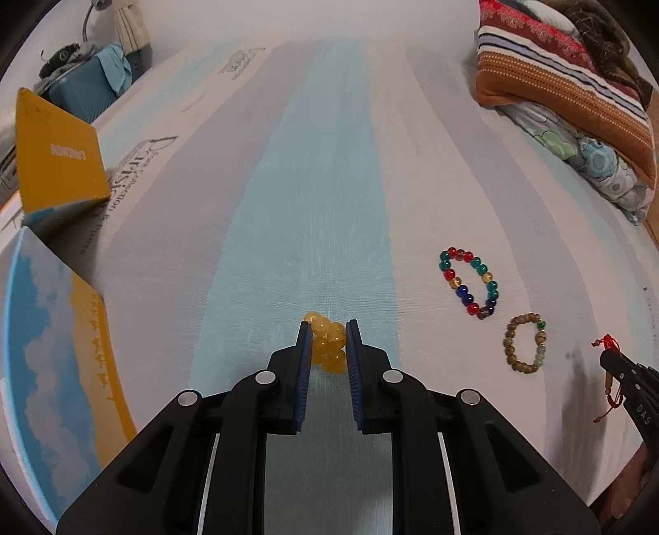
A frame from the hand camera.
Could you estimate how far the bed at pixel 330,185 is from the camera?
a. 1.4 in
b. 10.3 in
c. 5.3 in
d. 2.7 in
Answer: b
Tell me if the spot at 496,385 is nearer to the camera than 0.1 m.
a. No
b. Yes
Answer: a
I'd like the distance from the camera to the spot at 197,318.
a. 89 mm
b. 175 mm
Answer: b
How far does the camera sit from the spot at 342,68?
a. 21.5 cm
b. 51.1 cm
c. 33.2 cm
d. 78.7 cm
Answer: b
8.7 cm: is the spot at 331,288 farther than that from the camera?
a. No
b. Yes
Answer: b
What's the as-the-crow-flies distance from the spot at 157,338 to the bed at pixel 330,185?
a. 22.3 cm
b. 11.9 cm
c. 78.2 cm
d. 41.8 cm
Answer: a
